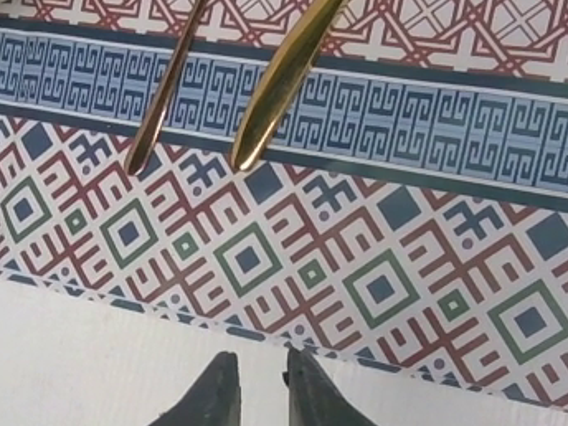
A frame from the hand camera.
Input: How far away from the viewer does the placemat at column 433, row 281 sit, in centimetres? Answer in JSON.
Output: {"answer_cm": 27.3}
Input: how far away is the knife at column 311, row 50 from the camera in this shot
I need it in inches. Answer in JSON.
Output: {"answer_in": 11.7}
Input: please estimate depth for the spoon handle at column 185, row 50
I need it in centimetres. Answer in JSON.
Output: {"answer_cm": 31.4}
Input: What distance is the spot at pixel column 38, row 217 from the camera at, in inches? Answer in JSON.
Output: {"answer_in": 12.9}
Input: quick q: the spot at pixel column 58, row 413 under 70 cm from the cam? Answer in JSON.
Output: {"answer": true}
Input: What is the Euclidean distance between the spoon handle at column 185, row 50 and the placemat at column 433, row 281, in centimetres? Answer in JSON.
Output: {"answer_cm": 15.8}
